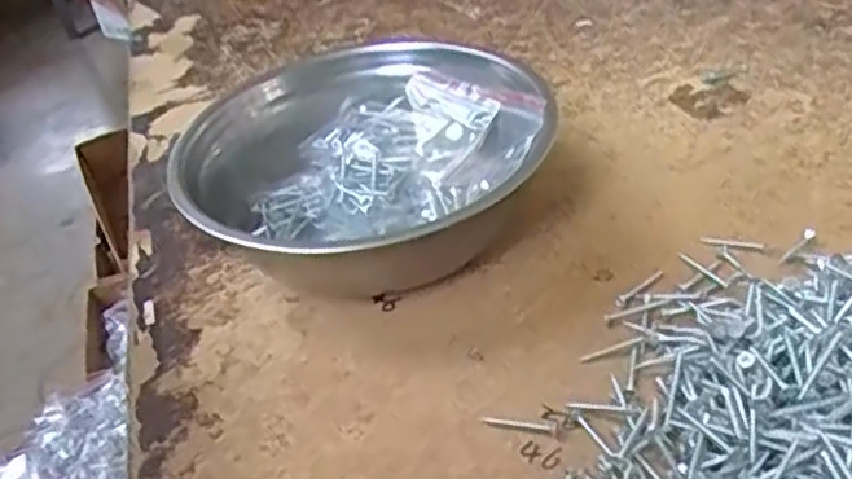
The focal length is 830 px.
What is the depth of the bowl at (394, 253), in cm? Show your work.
Opposite edges: (167, 192), (557, 116)
True size ≈ 23.2 cm
Size in the image = √((557 − 167)² + (192 − 116)²) = 397 px
Distance from the camera = focal length × true size / size in the image = 830 × 23.2 / 397 = 48.5 cm
